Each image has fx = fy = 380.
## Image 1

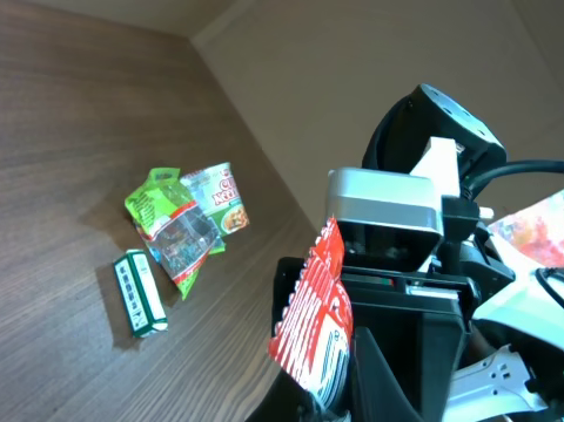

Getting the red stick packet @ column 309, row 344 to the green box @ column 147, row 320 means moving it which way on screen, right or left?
left
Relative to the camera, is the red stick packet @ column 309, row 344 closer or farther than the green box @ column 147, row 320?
closer
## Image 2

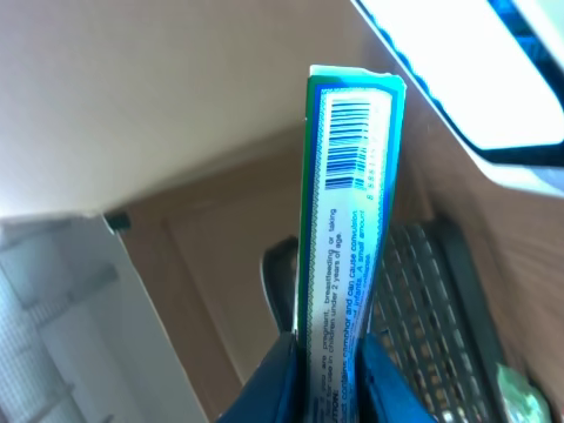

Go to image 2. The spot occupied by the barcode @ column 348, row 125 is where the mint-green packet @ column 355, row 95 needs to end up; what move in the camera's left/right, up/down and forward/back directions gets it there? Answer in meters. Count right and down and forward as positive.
(-0.001, +0.006, +0.000)
